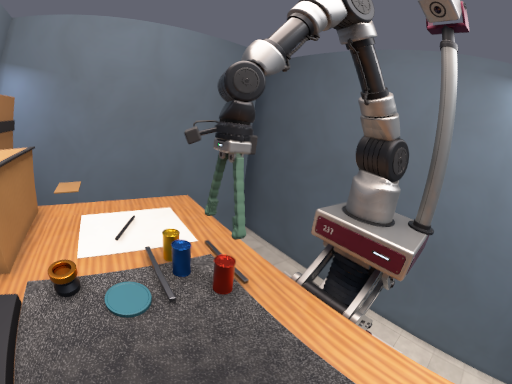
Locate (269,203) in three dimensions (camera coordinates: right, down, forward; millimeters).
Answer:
(134, 114, 2246)

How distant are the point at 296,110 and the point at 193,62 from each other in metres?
0.961

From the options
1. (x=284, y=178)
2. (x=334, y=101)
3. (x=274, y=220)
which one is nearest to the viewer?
(x=334, y=101)

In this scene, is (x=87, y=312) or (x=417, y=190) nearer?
(x=87, y=312)

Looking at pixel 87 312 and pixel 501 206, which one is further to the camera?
pixel 501 206

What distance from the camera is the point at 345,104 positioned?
4.922 feet

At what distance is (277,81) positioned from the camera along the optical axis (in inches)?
79.95

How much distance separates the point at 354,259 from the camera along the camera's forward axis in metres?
0.612

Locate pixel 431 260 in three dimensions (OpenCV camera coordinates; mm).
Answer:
(1088, 425, 1064)

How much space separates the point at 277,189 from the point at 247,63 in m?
1.838

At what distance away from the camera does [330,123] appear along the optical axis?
1625 millimetres

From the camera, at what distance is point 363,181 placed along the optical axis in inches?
22.21

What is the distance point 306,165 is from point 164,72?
4.420 ft

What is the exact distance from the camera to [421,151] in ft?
3.623

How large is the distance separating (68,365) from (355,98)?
1859mm

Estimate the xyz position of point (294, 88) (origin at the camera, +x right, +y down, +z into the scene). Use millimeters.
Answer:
(346, -931, 1873)

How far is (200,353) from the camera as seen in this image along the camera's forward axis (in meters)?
0.307

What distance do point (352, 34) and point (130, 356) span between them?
759 millimetres

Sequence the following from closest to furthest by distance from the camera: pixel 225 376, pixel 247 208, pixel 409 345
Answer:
1. pixel 225 376
2. pixel 409 345
3. pixel 247 208

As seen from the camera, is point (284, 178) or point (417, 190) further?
point (284, 178)

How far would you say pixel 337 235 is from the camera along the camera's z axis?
55.4 cm

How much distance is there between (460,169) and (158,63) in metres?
2.085

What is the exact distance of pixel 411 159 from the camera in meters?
1.163
